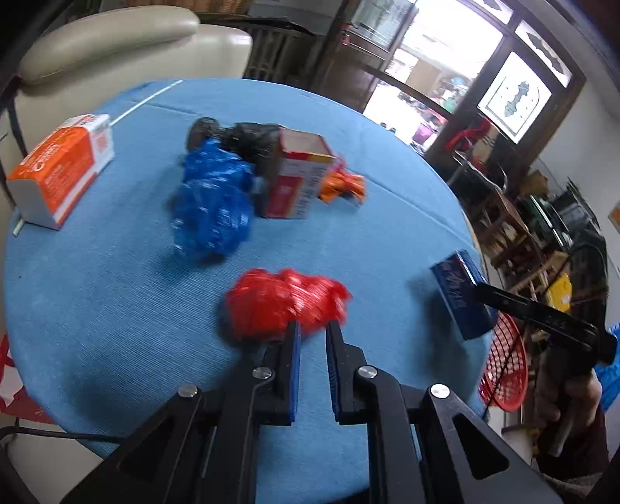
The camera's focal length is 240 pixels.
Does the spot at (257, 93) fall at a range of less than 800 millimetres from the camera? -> Yes.
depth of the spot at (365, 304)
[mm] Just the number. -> 218
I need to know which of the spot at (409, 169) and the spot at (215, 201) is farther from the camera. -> spot at (409, 169)
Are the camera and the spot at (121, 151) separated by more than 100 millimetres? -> Yes.
